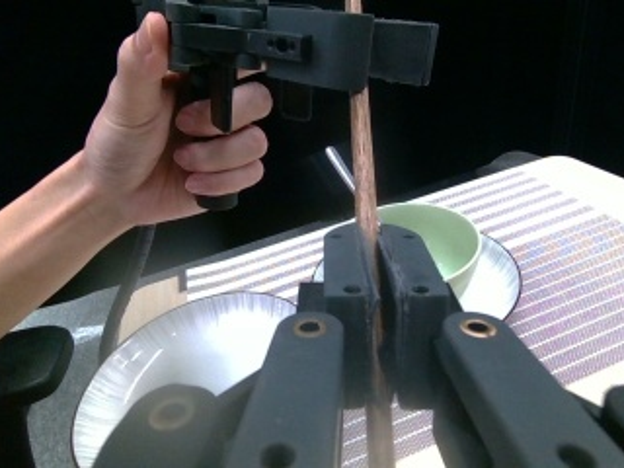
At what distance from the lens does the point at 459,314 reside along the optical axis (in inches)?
2.91

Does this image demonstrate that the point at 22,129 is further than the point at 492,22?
No

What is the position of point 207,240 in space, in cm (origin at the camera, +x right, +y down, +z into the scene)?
(-33.9, 2.3, 140.0)

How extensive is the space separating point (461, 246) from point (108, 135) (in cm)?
28.0

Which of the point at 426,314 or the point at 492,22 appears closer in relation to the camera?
the point at 426,314

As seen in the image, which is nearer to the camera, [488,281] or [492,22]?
[488,281]

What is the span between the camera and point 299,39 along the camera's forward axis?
140mm

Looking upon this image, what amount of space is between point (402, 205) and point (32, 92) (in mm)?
1031

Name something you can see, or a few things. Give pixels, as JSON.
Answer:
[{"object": "stick", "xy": [363, 166]}]

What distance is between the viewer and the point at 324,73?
5.59 inches

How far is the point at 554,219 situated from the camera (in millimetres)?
449

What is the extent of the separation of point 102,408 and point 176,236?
107.5 cm

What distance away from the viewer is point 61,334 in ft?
1.349

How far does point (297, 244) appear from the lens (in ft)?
1.670

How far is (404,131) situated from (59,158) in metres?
1.058

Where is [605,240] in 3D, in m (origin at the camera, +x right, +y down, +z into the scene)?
(0.291, 0.007, 0.403)

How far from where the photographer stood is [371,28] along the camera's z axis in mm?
135

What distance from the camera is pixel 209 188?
0.784 feet
